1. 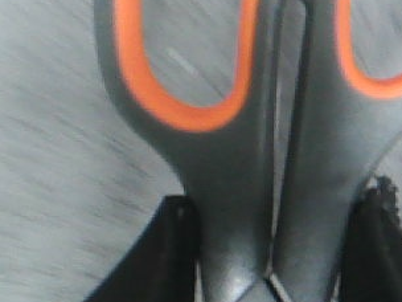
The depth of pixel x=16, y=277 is 21.0 centimeters.
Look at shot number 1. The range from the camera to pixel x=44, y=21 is 19.9 centimeters.
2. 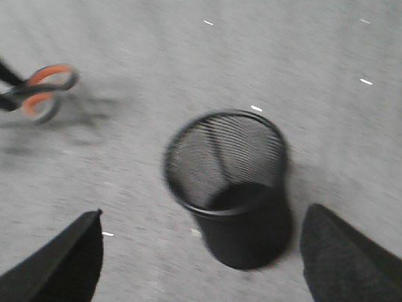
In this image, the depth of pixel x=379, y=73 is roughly 38.5 centimeters.
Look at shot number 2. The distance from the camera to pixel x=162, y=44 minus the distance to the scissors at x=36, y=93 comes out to 13.2 centimeters.
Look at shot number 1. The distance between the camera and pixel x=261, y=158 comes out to 10.5 centimeters.
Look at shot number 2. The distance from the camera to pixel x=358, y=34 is 43.3 centimeters.
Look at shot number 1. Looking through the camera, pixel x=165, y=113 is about 10.7 centimeters away.
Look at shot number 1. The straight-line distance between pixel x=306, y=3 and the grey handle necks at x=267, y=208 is 3.4 centimeters.
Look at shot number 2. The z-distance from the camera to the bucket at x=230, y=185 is 32.9 centimeters.
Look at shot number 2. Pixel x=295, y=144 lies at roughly 35.5 centimeters from the camera.
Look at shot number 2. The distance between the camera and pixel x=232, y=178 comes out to 32.6 centimeters.
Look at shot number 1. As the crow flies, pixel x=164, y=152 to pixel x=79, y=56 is 9.8 centimeters.
